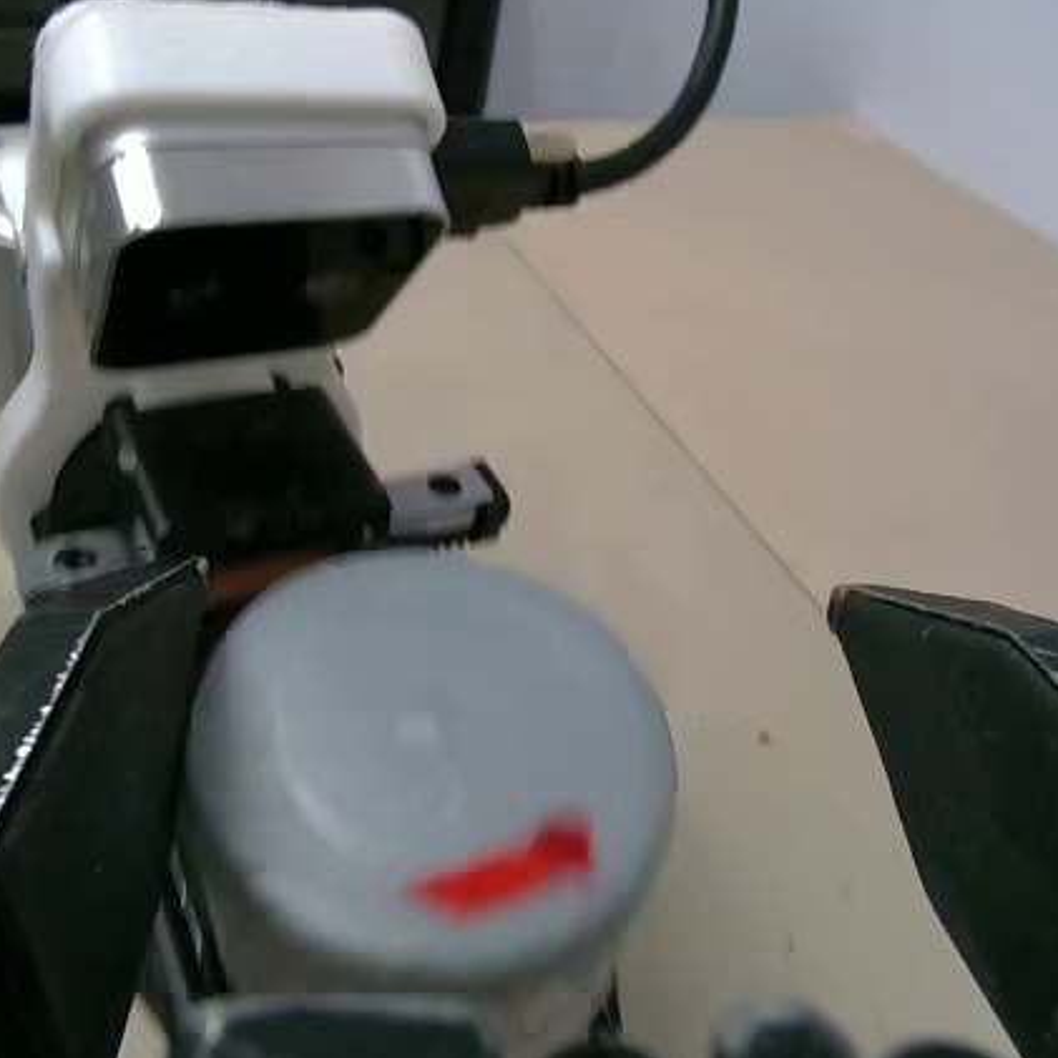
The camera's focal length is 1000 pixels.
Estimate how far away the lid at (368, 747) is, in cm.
9.4
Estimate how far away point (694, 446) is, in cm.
43.1
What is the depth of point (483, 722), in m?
0.093
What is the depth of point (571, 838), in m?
0.085
